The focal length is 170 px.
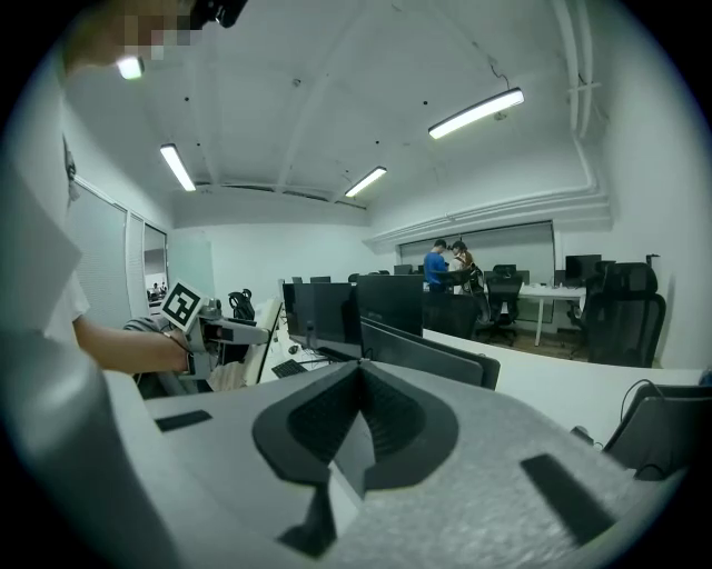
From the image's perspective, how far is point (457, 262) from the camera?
2202 mm

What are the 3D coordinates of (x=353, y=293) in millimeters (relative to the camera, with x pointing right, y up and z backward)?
(-15, -57, -622)

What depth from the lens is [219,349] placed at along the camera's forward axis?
0.235m

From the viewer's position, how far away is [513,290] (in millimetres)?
1732

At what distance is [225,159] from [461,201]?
15.625 ft

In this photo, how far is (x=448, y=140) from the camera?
2.186 meters

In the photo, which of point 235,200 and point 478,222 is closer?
point 478,222

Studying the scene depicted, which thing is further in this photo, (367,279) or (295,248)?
(295,248)

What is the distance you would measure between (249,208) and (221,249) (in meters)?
1.157

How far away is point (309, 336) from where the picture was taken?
87.9 cm

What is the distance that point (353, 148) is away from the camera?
2637 mm

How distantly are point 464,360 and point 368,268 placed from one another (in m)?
4.719

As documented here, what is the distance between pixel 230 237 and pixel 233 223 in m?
0.319

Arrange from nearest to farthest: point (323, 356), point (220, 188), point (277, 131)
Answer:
point (323, 356) → point (277, 131) → point (220, 188)

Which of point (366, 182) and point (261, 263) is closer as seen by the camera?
point (366, 182)

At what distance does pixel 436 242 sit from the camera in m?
2.663

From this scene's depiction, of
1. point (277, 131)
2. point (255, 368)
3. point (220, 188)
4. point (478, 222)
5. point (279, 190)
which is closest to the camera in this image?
point (255, 368)

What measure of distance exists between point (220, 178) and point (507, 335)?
21.125 feet

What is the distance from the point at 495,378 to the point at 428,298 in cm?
109.7

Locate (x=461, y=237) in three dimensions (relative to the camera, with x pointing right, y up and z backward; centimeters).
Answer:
(217.4, 87.3, -313.1)

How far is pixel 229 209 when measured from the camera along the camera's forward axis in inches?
123.70

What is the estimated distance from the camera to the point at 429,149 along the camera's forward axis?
8.219 ft

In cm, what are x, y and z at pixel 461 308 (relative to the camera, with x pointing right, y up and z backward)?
(78.0, -22.3, -113.2)
